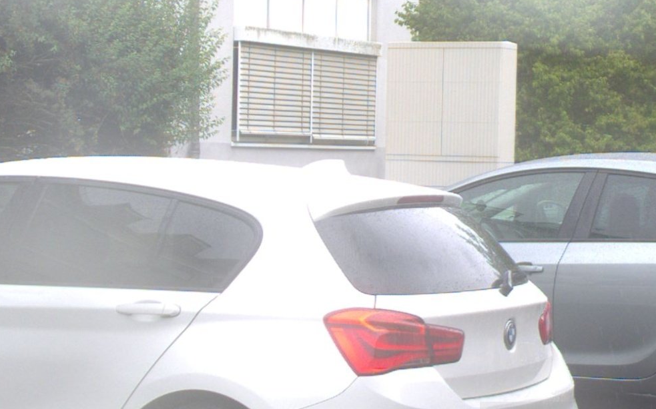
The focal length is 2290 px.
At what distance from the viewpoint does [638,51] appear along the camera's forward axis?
27264 mm

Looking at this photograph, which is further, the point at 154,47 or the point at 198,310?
the point at 154,47

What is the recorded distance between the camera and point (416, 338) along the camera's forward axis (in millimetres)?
7676

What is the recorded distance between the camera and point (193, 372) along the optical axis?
7.71 meters

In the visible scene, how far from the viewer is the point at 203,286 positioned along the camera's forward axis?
8279 millimetres

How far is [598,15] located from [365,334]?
65.3 ft

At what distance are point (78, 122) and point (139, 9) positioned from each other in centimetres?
101

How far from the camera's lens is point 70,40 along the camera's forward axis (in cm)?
1576

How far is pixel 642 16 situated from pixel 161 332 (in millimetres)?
20396

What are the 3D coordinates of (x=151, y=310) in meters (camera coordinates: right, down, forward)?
(-0.60, 0.36, 7.87)

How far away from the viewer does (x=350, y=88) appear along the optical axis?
102ft

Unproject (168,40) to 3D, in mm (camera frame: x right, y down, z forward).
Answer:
(-1137, -1168, 16361)

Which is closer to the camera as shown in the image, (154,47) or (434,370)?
(434,370)

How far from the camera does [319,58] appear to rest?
99.1 ft

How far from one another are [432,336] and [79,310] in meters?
1.27

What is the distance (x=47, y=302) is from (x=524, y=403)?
67.6 inches

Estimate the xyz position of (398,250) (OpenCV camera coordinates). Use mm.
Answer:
(238, 156, 7708)

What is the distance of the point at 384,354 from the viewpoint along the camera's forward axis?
763cm

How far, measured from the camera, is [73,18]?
15879 mm

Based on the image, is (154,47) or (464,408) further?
(154,47)

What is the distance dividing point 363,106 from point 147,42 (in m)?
15.5
